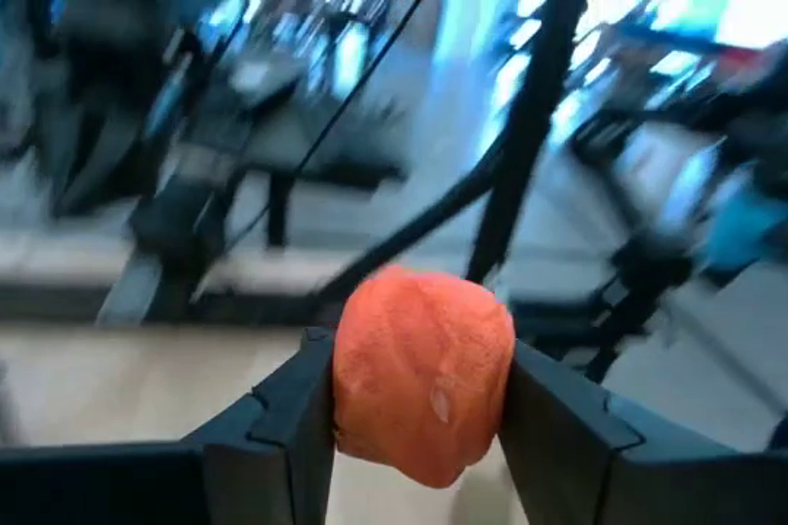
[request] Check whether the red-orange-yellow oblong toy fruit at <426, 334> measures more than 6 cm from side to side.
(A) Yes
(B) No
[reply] (B)
